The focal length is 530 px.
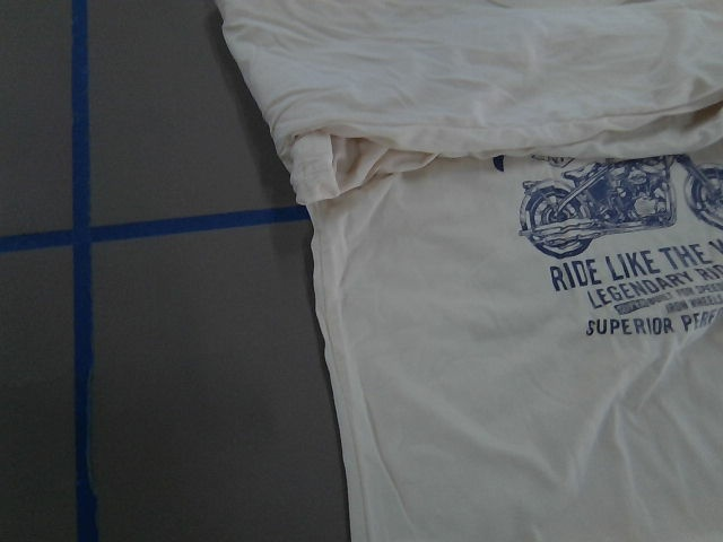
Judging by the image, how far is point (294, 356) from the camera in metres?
0.298

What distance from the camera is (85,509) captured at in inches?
10.37

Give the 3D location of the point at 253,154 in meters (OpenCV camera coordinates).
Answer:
(-0.068, -0.076, 0.332)

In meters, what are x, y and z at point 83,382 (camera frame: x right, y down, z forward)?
(-0.149, 0.058, 0.281)

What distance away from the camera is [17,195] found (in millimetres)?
306

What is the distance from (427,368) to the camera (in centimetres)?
30.1

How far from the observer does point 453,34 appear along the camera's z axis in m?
0.364

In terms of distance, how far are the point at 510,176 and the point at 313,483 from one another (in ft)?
0.739

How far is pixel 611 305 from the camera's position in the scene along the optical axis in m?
0.327

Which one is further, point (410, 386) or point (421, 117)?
point (421, 117)

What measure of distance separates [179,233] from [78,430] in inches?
4.71

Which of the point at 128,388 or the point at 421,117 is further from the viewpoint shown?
the point at 421,117

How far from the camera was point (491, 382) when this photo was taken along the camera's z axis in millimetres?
304

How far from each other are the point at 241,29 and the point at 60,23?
4.69 inches

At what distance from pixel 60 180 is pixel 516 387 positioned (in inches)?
11.66

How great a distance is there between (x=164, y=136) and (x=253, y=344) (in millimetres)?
145

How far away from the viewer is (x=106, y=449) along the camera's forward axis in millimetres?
273

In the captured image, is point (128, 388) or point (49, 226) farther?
point (49, 226)

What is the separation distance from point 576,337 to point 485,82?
0.175 metres

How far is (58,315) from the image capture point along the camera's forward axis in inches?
11.40

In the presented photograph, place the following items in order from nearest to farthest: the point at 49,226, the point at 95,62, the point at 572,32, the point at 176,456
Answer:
the point at 176,456
the point at 49,226
the point at 95,62
the point at 572,32

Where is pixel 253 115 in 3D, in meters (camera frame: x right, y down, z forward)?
(-0.070, -0.103, 0.340)

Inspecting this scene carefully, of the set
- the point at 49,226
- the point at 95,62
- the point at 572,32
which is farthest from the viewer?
the point at 572,32
